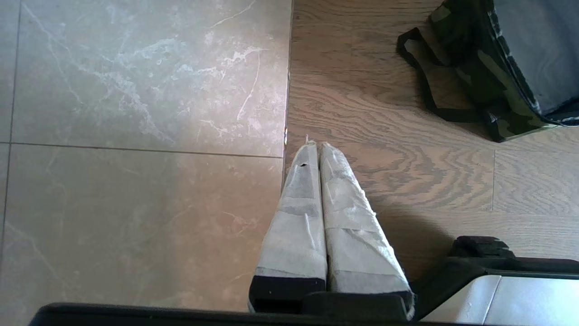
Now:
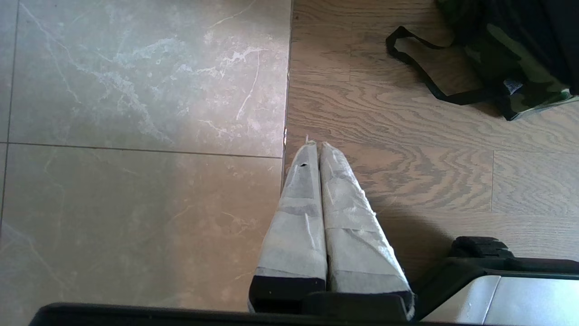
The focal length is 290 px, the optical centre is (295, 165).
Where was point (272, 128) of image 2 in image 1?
[272, 128]
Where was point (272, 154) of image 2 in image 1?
[272, 153]
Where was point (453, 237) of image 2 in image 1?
[454, 236]
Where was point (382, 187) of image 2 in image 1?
[383, 187]
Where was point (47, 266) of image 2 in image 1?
[49, 266]
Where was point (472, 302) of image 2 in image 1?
[472, 302]
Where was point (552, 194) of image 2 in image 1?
[553, 194]
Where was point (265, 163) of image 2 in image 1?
[266, 163]
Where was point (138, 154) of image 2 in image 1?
[139, 154]
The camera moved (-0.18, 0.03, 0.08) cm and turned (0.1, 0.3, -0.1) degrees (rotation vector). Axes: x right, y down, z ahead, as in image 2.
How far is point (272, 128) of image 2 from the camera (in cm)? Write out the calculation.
Same point in image 1: (272, 128)
Lens distortion: small
Without the rotation = (272, 128) rotated by (-0.1, -0.3, 0.1) degrees = (271, 128)
Disparity in x = 271 - 272 = -1 px, too small to triangulate
Depth by eye ≈ 60.4 cm
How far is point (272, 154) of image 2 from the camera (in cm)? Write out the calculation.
Same point in image 1: (272, 153)
Lens distortion: small
Without the rotation = (272, 153) rotated by (-0.1, -0.3, 0.1) degrees = (270, 153)
Disparity in x = 270 - 272 = -2 px, too small to triangulate
Depth by eye ≈ 60.1 cm
